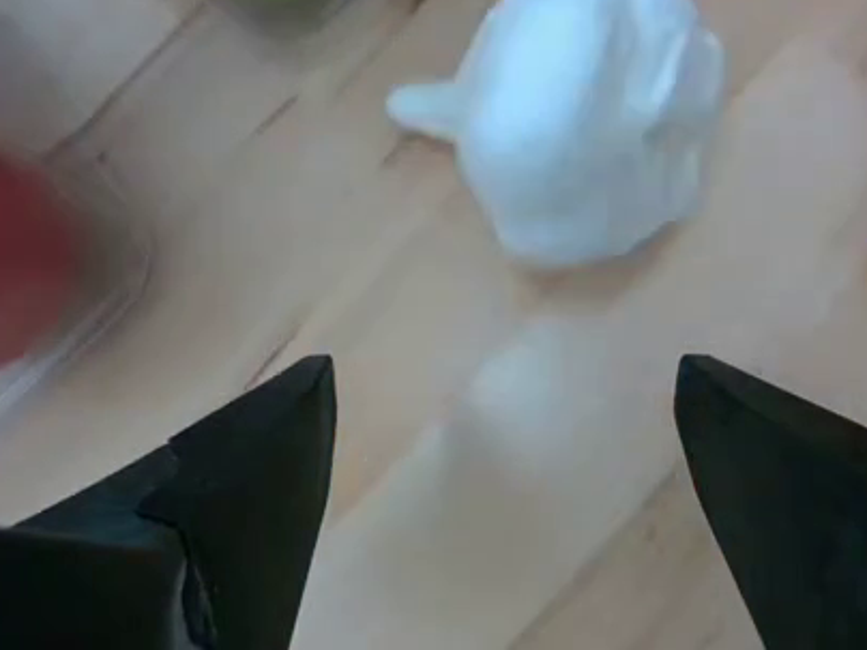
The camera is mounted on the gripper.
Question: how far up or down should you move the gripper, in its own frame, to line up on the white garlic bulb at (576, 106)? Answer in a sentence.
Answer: The gripper's vertical error to the white garlic bulb at (576, 106), expressed in its own frame, is 0.041 meters up.

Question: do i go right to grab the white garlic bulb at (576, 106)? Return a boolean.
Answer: True

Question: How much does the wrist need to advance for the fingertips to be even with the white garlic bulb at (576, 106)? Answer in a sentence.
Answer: Counting only the direction the gripper points, the white garlic bulb at (576, 106) is ahead of the jaw tips by 0.031 meters.

